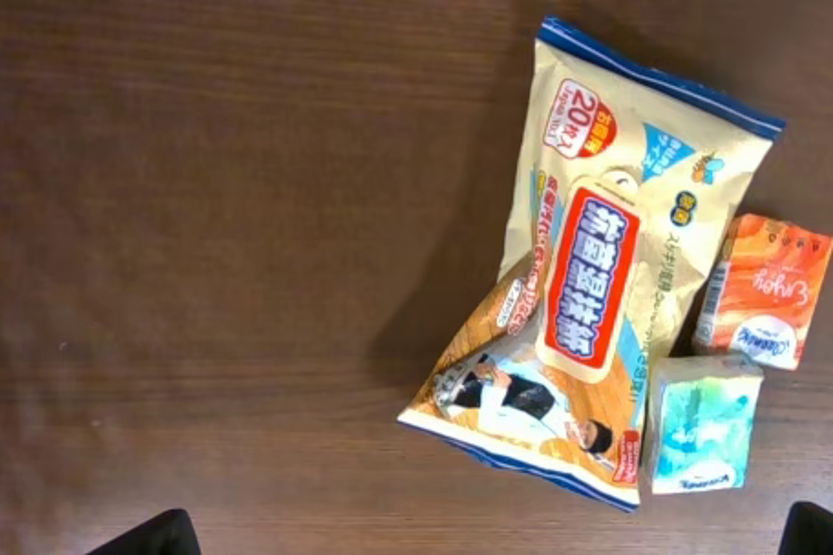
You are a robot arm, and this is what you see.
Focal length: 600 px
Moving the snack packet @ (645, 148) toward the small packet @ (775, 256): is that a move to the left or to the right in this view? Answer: right
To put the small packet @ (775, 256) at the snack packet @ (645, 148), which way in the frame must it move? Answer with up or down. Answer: up
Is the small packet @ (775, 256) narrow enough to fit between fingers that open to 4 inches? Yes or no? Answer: yes
